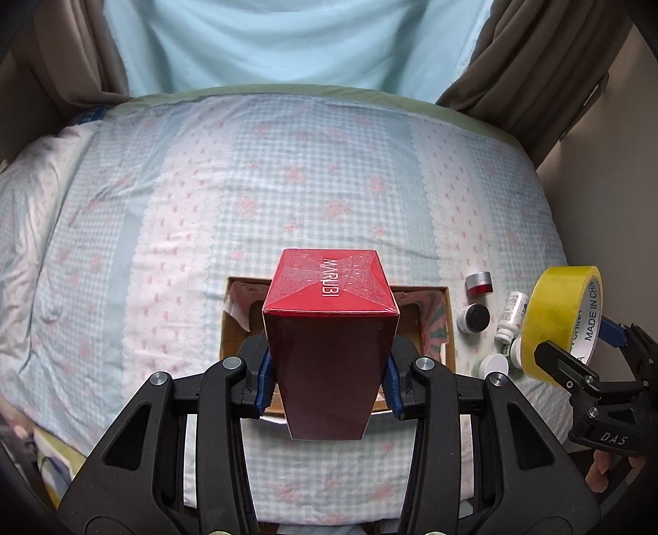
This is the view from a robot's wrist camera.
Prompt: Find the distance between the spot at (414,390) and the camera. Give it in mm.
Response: approximately 69 mm

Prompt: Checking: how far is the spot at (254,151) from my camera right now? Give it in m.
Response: approximately 0.505 m

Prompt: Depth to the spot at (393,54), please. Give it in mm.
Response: approximately 669 mm

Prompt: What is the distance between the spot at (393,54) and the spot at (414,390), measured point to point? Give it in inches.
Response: approximately 38.3 in

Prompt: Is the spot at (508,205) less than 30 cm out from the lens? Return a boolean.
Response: false

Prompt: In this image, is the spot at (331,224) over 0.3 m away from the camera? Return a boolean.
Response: true

